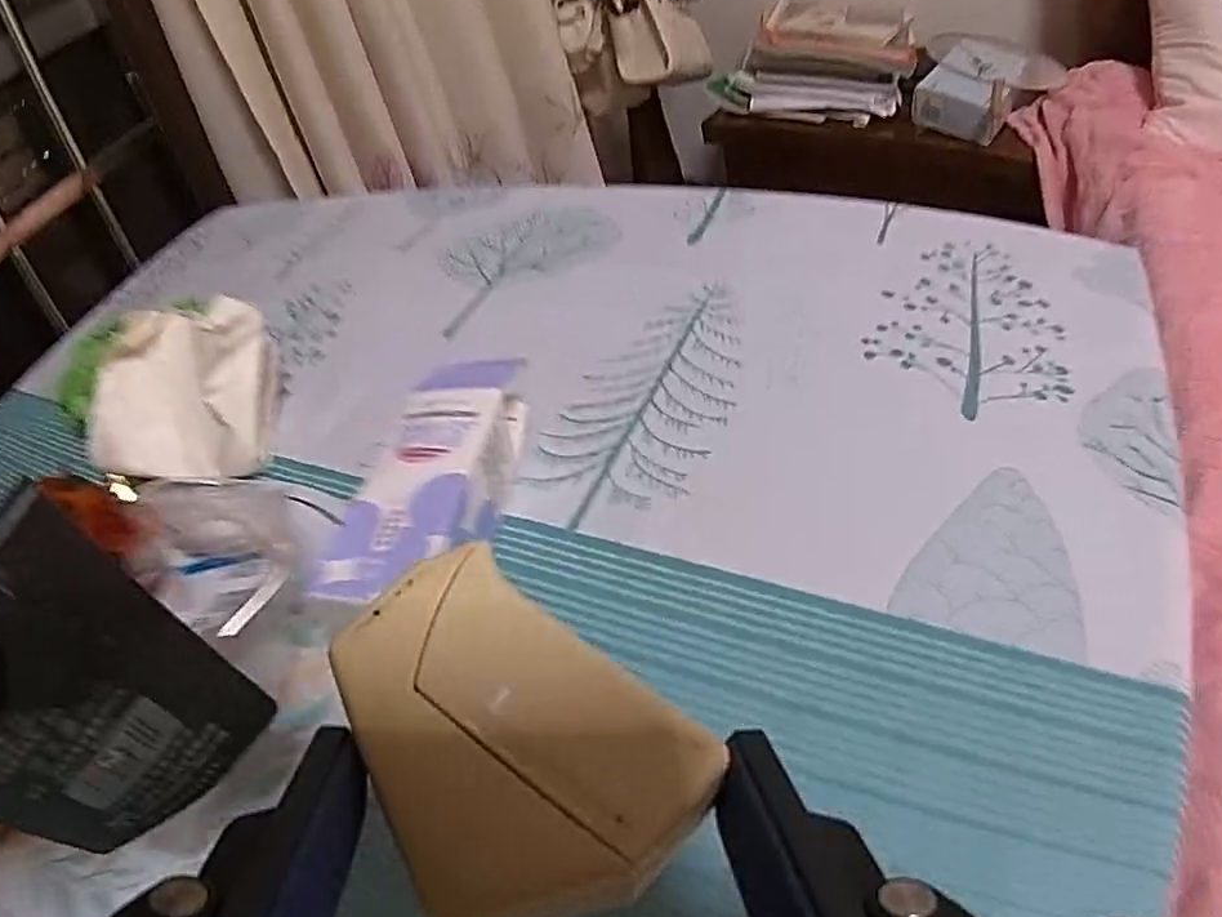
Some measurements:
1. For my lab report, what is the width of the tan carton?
1.6 inches
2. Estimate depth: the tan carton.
4.2 inches
